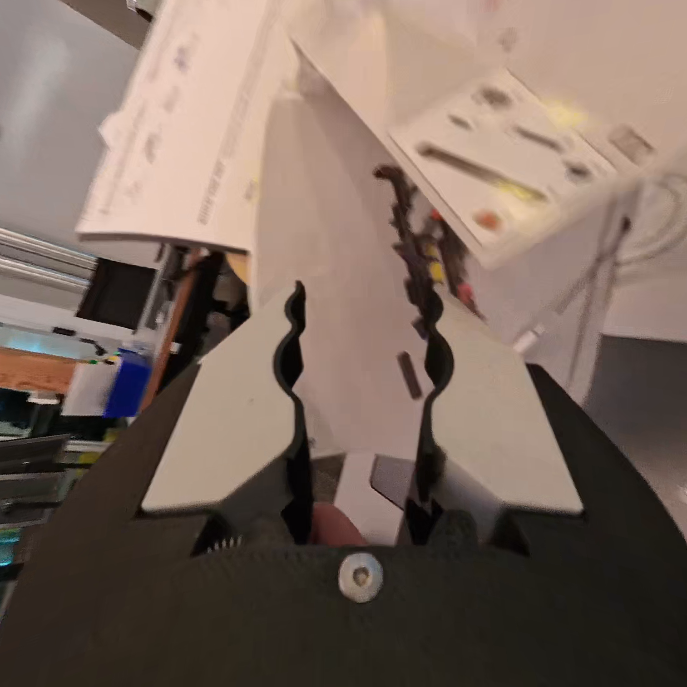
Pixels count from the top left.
Taking depth into account, point (336, 517) and point (488, 124) are 14.3 inches apart.
The camera depth at point (336, 517) is 14.8 inches.
Measured from the camera, point (47, 161) is 136.7 inches away.
Seen from the camera, point (456, 646) lies at a depth of 1.7 inches.
Of point (201, 475) and point (120, 302), the lower depth value goes to point (201, 475).
The camera is separated from point (150, 353) by 60.8 inches.
Seen from the camera, point (488, 124) lies at a depth of 4.6 inches.
